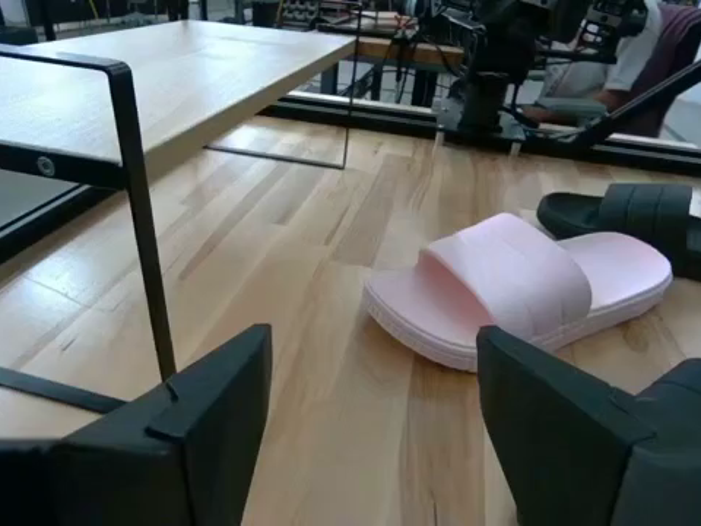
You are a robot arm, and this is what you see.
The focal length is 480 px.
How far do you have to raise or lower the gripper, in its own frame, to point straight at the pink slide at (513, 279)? 5.4 centimeters down
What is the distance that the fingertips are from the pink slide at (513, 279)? About 21.3 centimeters
